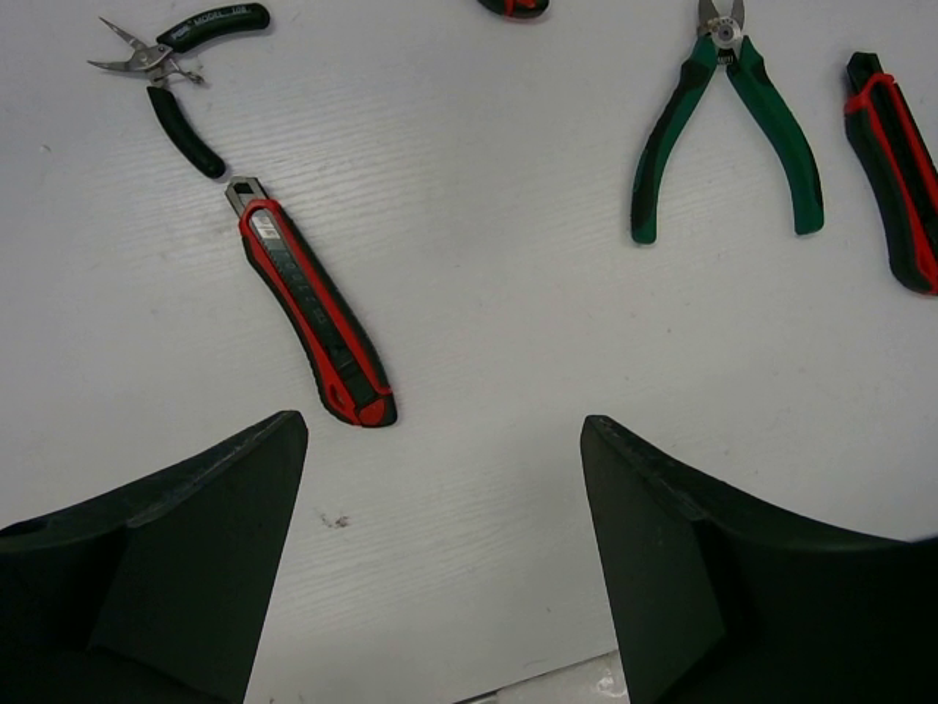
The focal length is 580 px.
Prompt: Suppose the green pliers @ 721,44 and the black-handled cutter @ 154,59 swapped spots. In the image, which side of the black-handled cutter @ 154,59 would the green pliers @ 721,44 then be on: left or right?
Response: left

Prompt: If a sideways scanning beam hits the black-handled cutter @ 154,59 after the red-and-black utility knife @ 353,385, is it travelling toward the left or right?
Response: left

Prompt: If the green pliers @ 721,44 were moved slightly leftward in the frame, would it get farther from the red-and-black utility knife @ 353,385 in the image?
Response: no

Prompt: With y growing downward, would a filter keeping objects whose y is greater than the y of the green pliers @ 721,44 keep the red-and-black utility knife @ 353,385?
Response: yes

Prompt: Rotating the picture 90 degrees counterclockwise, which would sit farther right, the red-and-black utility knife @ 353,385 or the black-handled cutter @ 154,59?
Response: the red-and-black utility knife

